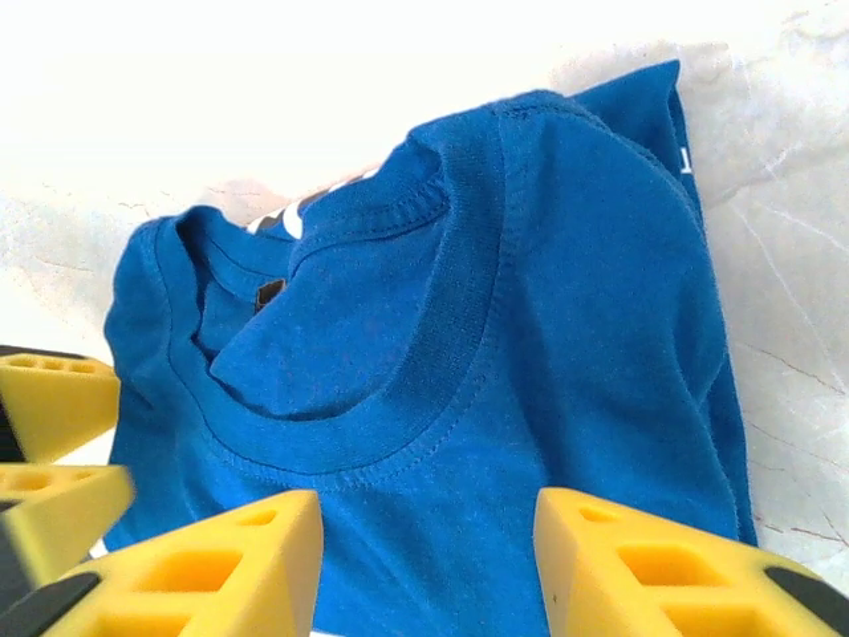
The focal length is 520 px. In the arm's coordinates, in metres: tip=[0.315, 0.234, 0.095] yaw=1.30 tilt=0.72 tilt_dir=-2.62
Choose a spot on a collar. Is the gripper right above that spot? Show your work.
Collar: pixel (398, 398)
Where the gripper would land: (503, 472)
Error right in the image ≈ -0.023 m
Error up in the image ≈ 0.016 m
Image right, in the arm's axes = (cos(yaw), sin(yaw)) = (cos(1.30), sin(1.30)) = (0.267, 0.964)
Image up, in the arm's axes = (-sin(yaw), cos(yaw)) = (-0.964, 0.267)
Move = error right × image right + error up × image up = -0.023 × (0.267, 0.964) + 0.016 × (-0.964, 0.267) = (-0.022, -0.018) m
New position = tip + move = (0.315, 0.234) + (-0.022, -0.018) = (0.293, 0.216) m
Distance to move = √((-0.022)² + (-0.018)²) = 0.028 m
Lined up (within 0.02 m)? 0.028 ≥ 0.02, so no
